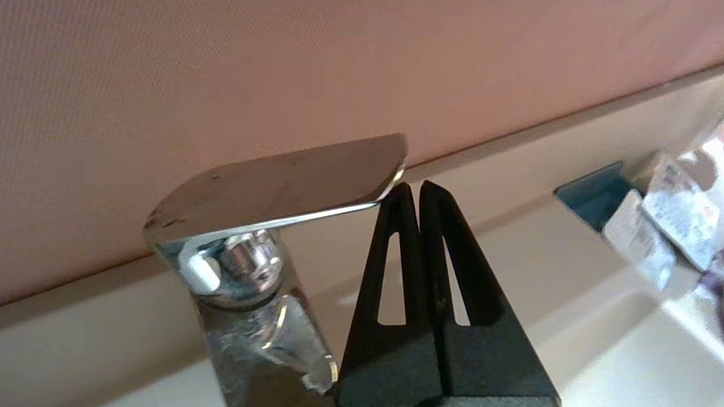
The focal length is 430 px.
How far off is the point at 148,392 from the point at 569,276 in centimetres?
32.2

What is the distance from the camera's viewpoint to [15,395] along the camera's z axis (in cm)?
23.7

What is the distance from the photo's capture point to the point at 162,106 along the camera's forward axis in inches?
7.44

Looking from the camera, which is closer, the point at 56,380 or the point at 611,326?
the point at 56,380

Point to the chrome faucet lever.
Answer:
(272,190)

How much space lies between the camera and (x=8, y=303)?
21.8 centimetres

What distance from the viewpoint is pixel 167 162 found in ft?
0.68

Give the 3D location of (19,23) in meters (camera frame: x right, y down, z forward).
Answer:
(-0.116, -0.061, 0.149)

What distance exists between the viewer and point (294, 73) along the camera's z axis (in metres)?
0.21

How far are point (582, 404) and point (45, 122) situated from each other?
1.328 ft

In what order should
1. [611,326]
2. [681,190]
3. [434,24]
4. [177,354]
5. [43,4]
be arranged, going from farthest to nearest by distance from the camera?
[681,190], [611,326], [177,354], [434,24], [43,4]

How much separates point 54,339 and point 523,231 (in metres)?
0.34

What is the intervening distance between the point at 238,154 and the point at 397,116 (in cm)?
9.5

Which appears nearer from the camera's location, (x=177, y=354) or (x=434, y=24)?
(x=434, y=24)

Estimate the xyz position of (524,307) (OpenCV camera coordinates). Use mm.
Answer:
(125, 80, 319)

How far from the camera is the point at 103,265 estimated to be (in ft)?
0.75

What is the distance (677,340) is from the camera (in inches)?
12.34

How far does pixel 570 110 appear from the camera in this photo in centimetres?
34.2
